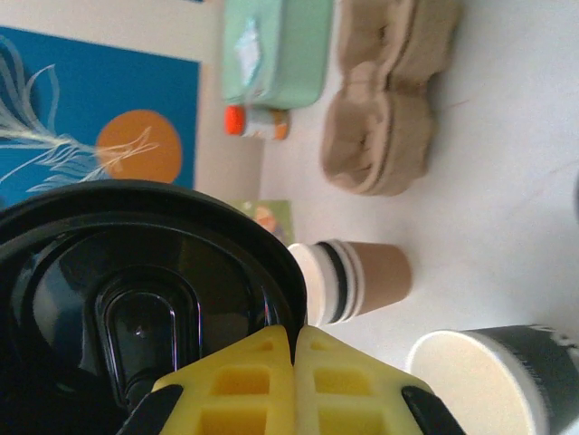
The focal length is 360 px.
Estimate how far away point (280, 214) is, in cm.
64.4
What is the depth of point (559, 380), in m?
0.206
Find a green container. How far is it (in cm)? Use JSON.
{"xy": [294, 27], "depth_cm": 50.5}
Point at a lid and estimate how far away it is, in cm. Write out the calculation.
Location: (233, 112)
Edge pixels: (235, 106), (235, 134)
Size in the image = 134 − 106 = 28 px
Real size ≈ 4.7 cm
Distance from the camera = focal length × real size ÷ size in the image = 360 × 4.7 ÷ 28 = 60.4 cm
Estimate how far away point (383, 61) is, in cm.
32.2
